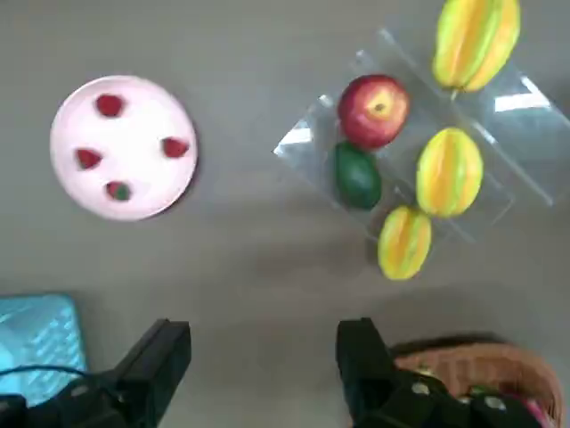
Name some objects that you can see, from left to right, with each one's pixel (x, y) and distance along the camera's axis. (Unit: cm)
1. light blue plastic basket: [36, 329], 43.8 cm
2. red strawberry: [87, 159], 48.7 cm
3. red strawberry: [109, 105], 47.4 cm
4. red strawberry: [118, 191], 49.8 cm
5. pink plate: [123, 148], 49.7 cm
6. red strawberry: [172, 147], 48.7 cm
7. clear plastic tray: [307, 148], 52.1 cm
8. green avocado: [358, 181], 44.9 cm
9. red apple: [372, 110], 36.0 cm
10. brown wicker basket: [502, 367], 58.1 cm

